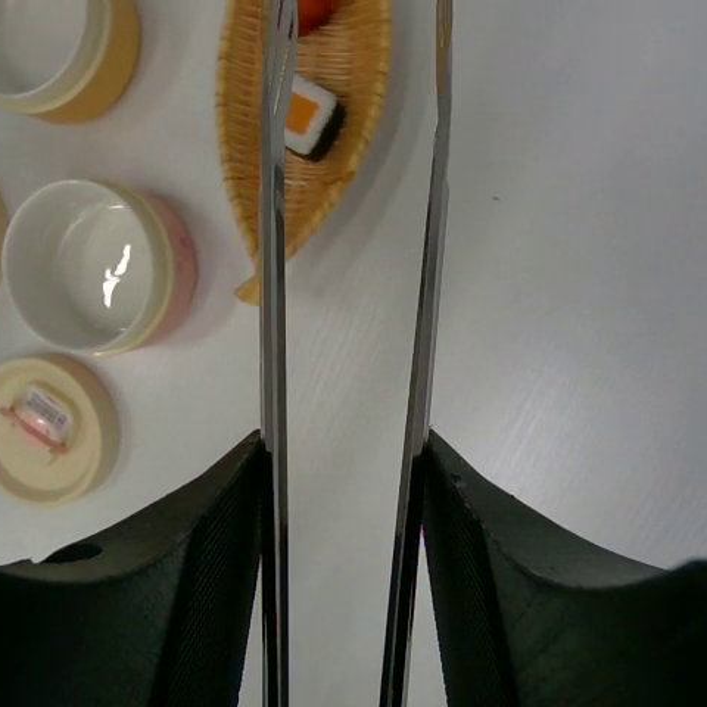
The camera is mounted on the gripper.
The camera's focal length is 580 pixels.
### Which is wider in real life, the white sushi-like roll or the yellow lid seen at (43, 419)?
yellow lid

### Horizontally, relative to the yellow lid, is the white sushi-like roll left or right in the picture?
right

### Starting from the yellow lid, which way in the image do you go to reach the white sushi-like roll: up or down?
up

